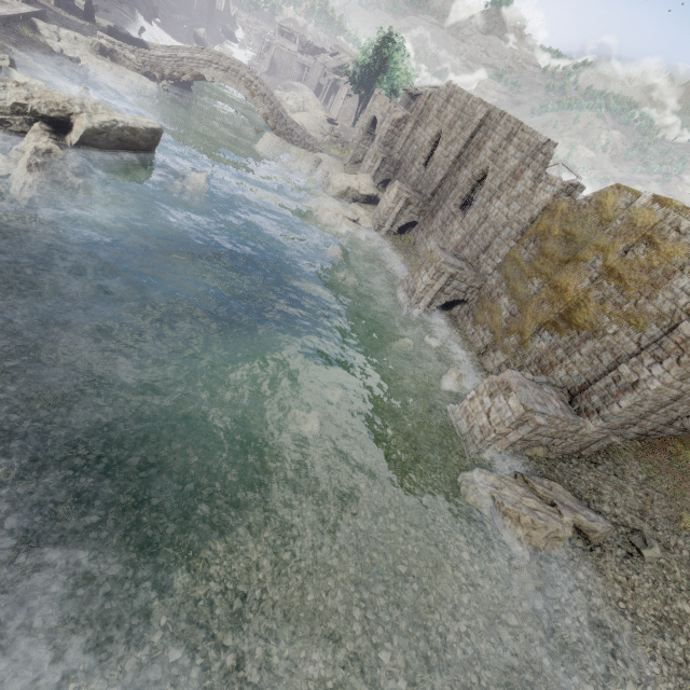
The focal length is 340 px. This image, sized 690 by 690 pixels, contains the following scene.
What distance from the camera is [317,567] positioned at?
8.54 metres

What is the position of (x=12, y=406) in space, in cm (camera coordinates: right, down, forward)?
(-771, 144, 800)

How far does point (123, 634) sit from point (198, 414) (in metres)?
5.27

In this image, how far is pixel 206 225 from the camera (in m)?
19.3

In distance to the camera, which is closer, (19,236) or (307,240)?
(19,236)

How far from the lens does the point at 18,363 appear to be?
8.78m

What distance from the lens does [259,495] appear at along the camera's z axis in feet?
30.2

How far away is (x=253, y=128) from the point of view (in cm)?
3706

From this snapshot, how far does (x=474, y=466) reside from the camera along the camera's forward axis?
13.0m

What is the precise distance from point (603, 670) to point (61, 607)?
12.7m

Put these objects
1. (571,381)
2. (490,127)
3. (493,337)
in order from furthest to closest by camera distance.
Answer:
(490,127)
(493,337)
(571,381)

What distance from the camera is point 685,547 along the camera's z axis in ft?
39.7

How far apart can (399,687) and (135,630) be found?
555cm

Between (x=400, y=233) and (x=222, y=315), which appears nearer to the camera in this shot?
(x=222, y=315)

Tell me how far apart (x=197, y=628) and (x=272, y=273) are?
1518cm

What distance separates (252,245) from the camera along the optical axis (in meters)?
19.9

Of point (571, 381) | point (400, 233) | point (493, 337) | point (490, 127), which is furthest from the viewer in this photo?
point (400, 233)

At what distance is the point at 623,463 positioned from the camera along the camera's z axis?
14.4 meters

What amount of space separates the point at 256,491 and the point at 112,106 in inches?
1149

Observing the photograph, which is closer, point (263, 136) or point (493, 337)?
point (493, 337)

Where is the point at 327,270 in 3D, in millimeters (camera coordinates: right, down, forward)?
(-1082, -4558, 20984)

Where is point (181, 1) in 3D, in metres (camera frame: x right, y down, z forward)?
(-37.64, -79.13, 79.50)

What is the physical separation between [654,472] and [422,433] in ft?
32.5
